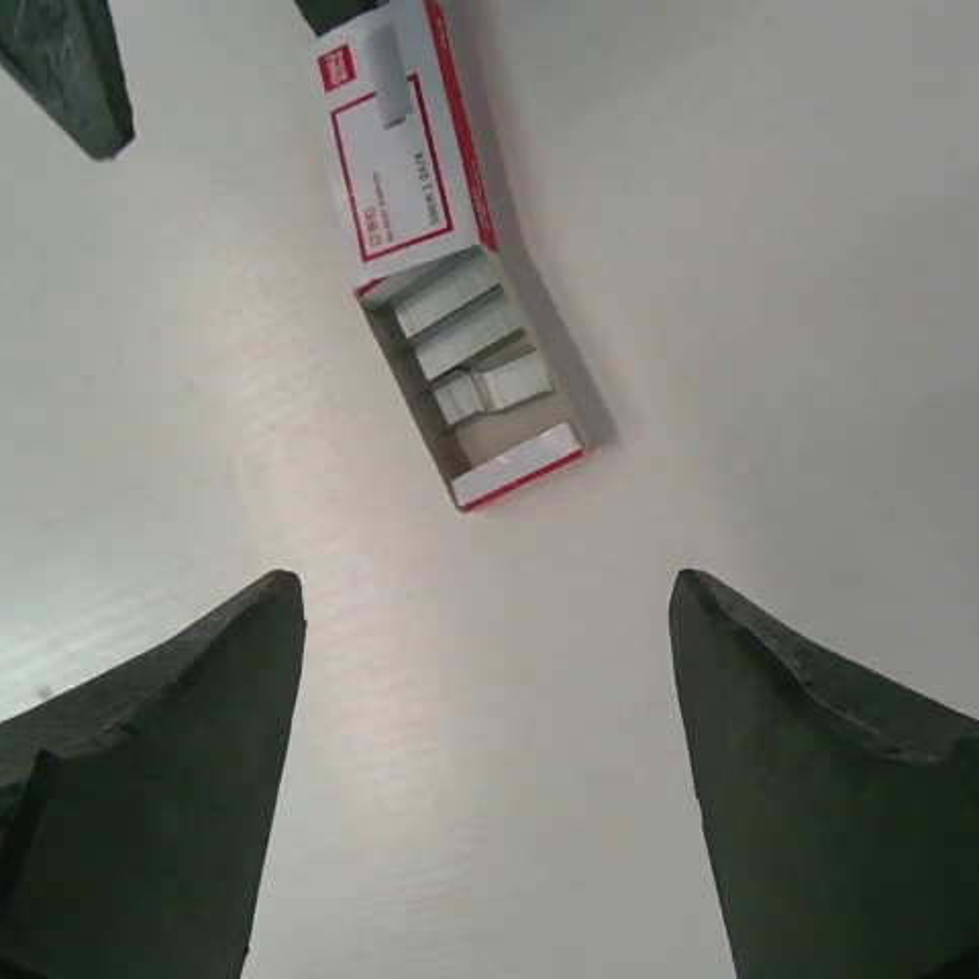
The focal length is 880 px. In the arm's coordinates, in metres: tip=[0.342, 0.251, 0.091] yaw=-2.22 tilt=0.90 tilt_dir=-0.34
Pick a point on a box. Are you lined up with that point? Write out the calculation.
Box: at (419, 192)
Where the gripper would land if it went straight down: (598, 543)
Offset right in the image ≈ -0.044 m
Offset up in the image ≈ 0.090 m
Image right, in the arm's axes = (cos(yaw), sin(yaw)) = (cos(-2.22), sin(-2.22)) = (-0.605, -0.797)
Image up, in the arm's axes = (-sin(yaw), cos(yaw)) = (0.797, -0.605)
Move = offset right × image right + offset up × image up = -0.044 × (-0.605, -0.797) + 0.090 × (0.797, -0.605) = (0.098, -0.019) m
New position = tip + move = (0.342, 0.251) + (0.098, -0.019) = (0.440, 0.232) m
Distance to move = √(0.098² + (-0.019)²) = 0.100 m
Lined up (within 0.02 m)? 0.100 ≥ 0.02, so no
